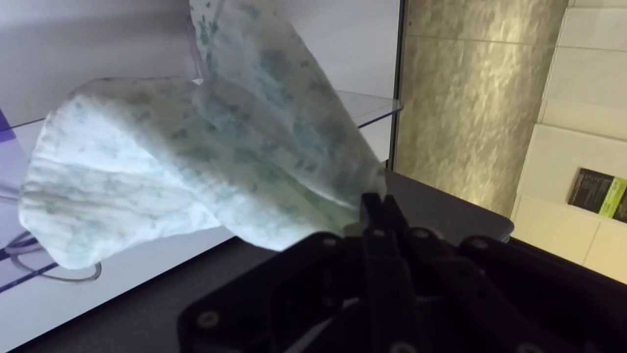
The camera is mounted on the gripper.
What is the distance between the camera and the surface at (x=551, y=92) in metres? A rough figure will do. Answer: 4.40
What is the distance between the camera and the surface at (x=337, y=17) in metres? A rough figure will do. Answer: 0.80
What is the distance between the camera and the surface at (x=58, y=296) in metres? A rough figure will do. Answer: 0.59
What is the distance between the camera and the surface at (x=467, y=301) in metres? A rough figure will do. Answer: 0.09
What is the distance between the camera and the surface at (x=478, y=25) in metres? A rough figure will do. Answer: 2.82
What is the distance between the camera and the surface at (x=109, y=76) in metres? A rough figure will do. Answer: 0.54
